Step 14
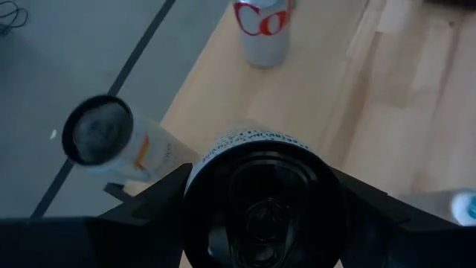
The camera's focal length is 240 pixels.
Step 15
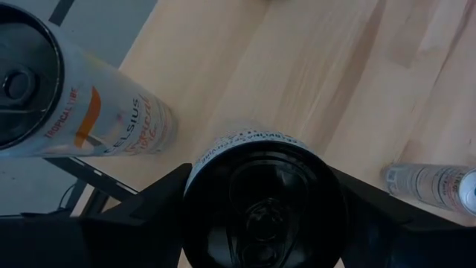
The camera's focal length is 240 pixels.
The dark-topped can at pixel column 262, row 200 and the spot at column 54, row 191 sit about 152 centimetres from each other.
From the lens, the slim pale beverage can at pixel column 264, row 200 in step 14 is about 8 centimetres away.
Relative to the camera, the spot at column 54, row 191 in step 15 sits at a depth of 122 centimetres.
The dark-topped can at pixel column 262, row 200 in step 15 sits 8 centimetres from the camera.
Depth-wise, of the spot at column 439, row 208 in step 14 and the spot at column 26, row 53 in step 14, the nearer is the spot at column 439, row 208 in step 14.
